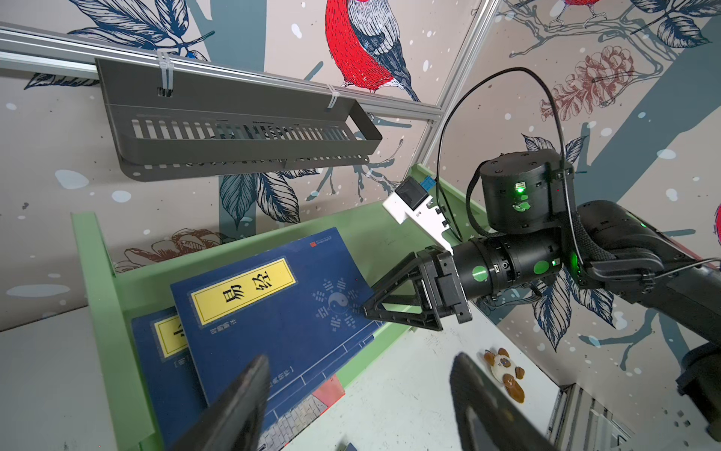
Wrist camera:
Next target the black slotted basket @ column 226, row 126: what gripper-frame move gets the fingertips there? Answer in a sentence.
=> From the current fingertip position, the black slotted basket is reached by moving 0.205 metres to the left, 0.032 metres up and 0.363 metres forward.
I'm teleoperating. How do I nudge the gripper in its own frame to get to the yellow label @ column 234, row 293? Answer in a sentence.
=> The TCP reaches the yellow label @ column 234, row 293 after a tool-frame translation of 0.117 metres to the left, 0.080 metres down and 0.128 metres forward.
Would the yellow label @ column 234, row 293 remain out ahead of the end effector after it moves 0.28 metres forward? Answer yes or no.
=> No
